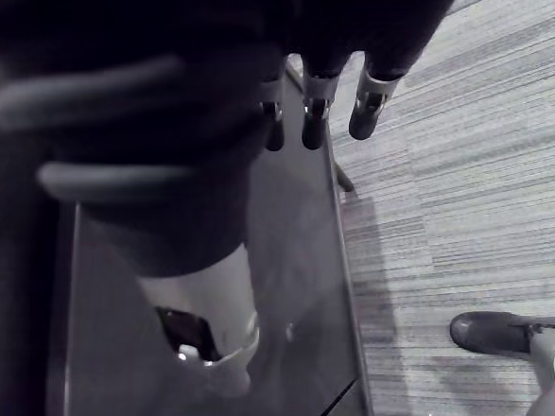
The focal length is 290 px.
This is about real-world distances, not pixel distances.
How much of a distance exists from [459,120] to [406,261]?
30.9cm

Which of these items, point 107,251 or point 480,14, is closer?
point 107,251

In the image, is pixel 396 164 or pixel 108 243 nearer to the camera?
pixel 108 243

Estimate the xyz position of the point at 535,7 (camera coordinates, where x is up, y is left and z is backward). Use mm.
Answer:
(403, -517, -563)

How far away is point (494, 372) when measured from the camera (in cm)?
48.5

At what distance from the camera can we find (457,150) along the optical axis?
58.0cm

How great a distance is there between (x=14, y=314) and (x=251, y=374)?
0.503 feet

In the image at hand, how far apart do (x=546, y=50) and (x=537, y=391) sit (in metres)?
0.621

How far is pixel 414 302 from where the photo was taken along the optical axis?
561 mm

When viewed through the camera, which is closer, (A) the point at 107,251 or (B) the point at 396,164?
(A) the point at 107,251

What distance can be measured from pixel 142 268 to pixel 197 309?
1.7 centimetres

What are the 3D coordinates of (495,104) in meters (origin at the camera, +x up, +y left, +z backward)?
(0.204, -0.430, -0.565)

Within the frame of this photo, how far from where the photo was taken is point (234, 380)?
85 mm

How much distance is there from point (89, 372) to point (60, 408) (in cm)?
1.4

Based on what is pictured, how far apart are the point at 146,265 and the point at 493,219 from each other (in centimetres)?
62.8

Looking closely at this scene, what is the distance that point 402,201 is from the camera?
608 mm

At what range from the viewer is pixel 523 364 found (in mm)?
468

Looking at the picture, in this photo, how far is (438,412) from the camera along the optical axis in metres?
0.514

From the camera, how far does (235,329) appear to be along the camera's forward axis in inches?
3.05

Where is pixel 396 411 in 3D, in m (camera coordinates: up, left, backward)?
(-0.402, -0.235, -0.547)

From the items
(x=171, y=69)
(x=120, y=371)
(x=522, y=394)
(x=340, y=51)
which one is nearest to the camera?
(x=171, y=69)

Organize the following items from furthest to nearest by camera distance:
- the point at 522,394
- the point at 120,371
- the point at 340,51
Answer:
1. the point at 522,394
2. the point at 120,371
3. the point at 340,51

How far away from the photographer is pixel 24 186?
0.356 feet
